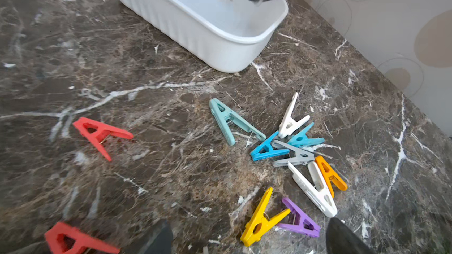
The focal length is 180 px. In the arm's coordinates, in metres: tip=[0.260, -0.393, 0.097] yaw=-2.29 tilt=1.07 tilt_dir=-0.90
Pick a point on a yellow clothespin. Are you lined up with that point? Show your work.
Yellow clothespin: at (259, 224)
Spot straight below the gripper: (219, 238)
Error right in the image: about 0.037 m
Error up in the image: about 0.010 m
Image right, in the arm's axes = (cos(yaw), sin(yaw)) = (cos(-2.29), sin(-2.29)) = (-0.659, -0.752)
Image up, in the arm's axes = (-sin(yaw), cos(yaw)) = (0.752, -0.659)
Move = error right * image right + error up * image up = 0.037 * (-0.659, -0.752) + 0.010 * (0.752, -0.659) = (-0.017, -0.034) m
New position = tip + move = (0.260, -0.393) + (-0.017, -0.034) = (0.243, -0.427) m
Length of the move = sqrt((-0.017)^2 + (-0.034)^2) = 0.038 m
Lined up (within 0.02 m)? 0.038 >= 0.02, so no
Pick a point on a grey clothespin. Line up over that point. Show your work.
Grey clothespin: at (304, 156)
Spot straight below the gripper: (219, 238)
Error right in the image: about 0.099 m
Error up in the image: about 0.084 m
Image right, in the arm's axes = (cos(yaw), sin(yaw)) = (cos(-2.29), sin(-2.29)) = (-0.659, -0.752)
Image up, in the arm's axes = (-sin(yaw), cos(yaw)) = (0.752, -0.659)
Move = error right * image right + error up * image up = 0.099 * (-0.659, -0.752) + 0.084 * (0.752, -0.659) = (-0.002, -0.130) m
New position = tip + move = (0.260, -0.393) + (-0.002, -0.130) = (0.258, -0.523) m
Length of the move = sqrt((-0.002)^2 + (-0.130)^2) = 0.130 m
Already lined up (within 0.02 m)? 0.130 >= 0.02, so no
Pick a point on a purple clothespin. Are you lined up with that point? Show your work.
Purple clothespin: at (304, 226)
Spot straight below the gripper: (219, 238)
Error right in the image: about 0.091 m
Error up in the image: about 0.011 m
Image right, in the arm's axes = (cos(yaw), sin(yaw)) = (cos(-2.29), sin(-2.29)) = (-0.659, -0.752)
Image up, in the arm's axes = (-sin(yaw), cos(yaw)) = (0.752, -0.659)
Move = error right * image right + error up * image up = 0.091 * (-0.659, -0.752) + 0.011 * (0.752, -0.659) = (-0.052, -0.076) m
New position = tip + move = (0.260, -0.393) + (-0.052, -0.076) = (0.208, -0.469) m
Length of the move = sqrt((-0.052)^2 + (-0.076)^2) = 0.092 m
Lined up (within 0.02 m)? 0.092 >= 0.02, so no
